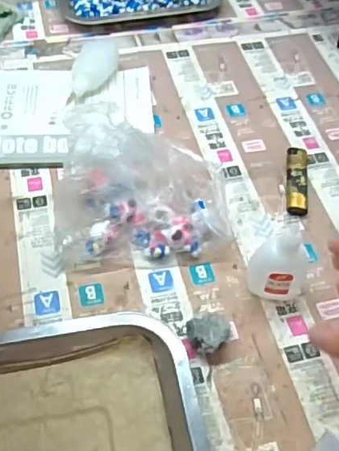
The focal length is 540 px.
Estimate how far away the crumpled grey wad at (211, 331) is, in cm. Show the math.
Endpoints: (186, 334), (231, 334)
Physical size ≈ 3.5 cm
Size in the image = 231 − 186 = 45 px
Distance = focal length × physical size / size in the image = 540 × 3.5 / 45 = 42.0 cm
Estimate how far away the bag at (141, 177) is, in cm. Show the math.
Endpoints: (53, 192), (225, 192)
Physical size ≈ 14.6 cm
Size in the image = 225 − 53 = 172 px
Distance = focal length × physical size / size in the image = 540 × 14.6 / 172 = 45.8 cm
